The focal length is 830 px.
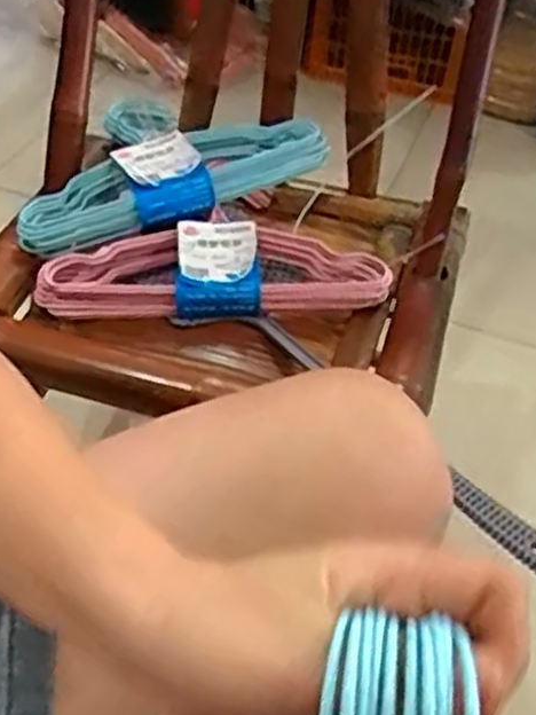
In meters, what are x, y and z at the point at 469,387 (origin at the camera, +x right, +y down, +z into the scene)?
(0.266, 0.041, 1.102)

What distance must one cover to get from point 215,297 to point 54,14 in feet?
3.887

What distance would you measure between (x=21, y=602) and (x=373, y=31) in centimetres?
62.8

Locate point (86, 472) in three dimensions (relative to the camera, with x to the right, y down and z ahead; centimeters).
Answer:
(-7.0, 4.5, 31.9)

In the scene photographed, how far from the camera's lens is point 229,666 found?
0.768ft

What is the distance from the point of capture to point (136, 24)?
1.488m

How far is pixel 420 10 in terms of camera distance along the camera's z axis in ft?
4.581

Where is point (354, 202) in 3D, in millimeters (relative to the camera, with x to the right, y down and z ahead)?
(84, -151, 811)

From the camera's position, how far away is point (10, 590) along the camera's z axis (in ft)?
1.002

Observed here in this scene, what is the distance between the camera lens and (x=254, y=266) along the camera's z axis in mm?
684

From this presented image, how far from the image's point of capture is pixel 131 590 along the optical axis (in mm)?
262

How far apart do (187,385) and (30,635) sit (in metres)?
0.260

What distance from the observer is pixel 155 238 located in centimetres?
71.9

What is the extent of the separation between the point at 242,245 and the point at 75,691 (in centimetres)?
37.8

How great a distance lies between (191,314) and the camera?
687 millimetres

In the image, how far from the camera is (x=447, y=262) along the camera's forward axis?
748mm
